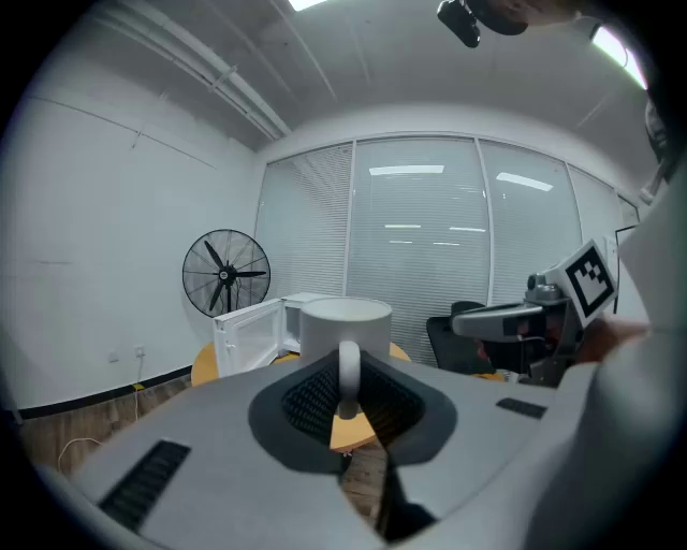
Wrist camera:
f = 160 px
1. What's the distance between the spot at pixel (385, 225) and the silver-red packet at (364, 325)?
No silver-red packet in this image.
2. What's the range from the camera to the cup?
115 millimetres.
